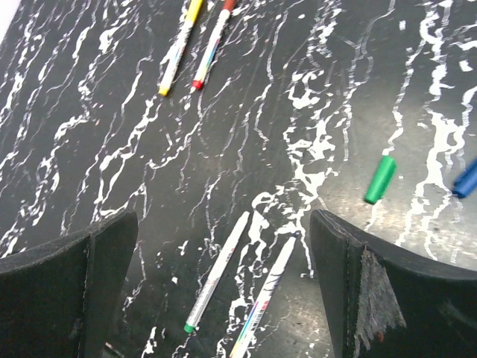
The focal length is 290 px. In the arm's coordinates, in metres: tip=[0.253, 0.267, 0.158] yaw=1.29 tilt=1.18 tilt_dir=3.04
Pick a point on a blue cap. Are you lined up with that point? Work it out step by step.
Blue cap: pixel (466, 182)
Going straight down, the gripper lands at: (284, 235)
Error right in the image ≈ 0.147 m
Error up in the image ≈ 0.036 m
Image right, in the arm's axes = (cos(yaw), sin(yaw)) = (cos(1.29), sin(1.29)) = (0.277, 0.961)
Image up, in the arm's axes = (-sin(yaw), cos(yaw)) = (-0.961, 0.277)
Move = error right · image right + error up · image up = 0.147 · (0.277, 0.961) + 0.036 · (-0.961, 0.277) = (0.006, 0.151) m
New position = tip + move = (0.253, 0.267) + (0.006, 0.151) = (0.259, 0.418) m
Length of the move = √(0.006² + 0.151²) = 0.151 m
Lined up (within 0.02 m)? 0.151 ≥ 0.02, so no
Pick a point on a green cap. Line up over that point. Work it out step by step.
Green cap: pixel (386, 169)
Going straight down, the gripper lands at: (284, 235)
Error right in the image ≈ 0.092 m
Error up in the image ≈ 0.052 m
Image right, in the arm's axes = (cos(yaw), sin(yaw)) = (cos(1.29), sin(1.29)) = (0.277, 0.961)
Image up, in the arm's axes = (-sin(yaw), cos(yaw)) = (-0.961, 0.277)
Move = error right · image right + error up · image up = 0.092 · (0.277, 0.961) + 0.052 · (-0.961, 0.277) = (-0.024, 0.103) m
New position = tip + move = (0.253, 0.267) + (-0.024, 0.103) = (0.229, 0.370) m
Length of the move = √((-0.024)² + 0.103²) = 0.106 m
Already lined up (within 0.02 m)? 0.106 ≥ 0.02, so no
